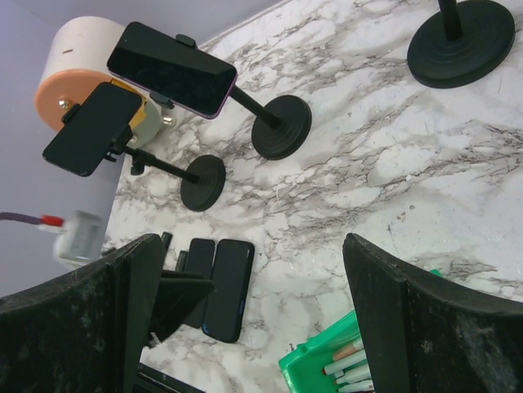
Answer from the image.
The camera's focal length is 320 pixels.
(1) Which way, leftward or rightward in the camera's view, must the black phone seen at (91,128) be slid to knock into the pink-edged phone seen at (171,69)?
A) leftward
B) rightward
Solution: B
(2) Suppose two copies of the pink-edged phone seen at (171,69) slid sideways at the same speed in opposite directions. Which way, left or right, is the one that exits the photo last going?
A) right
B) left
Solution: A
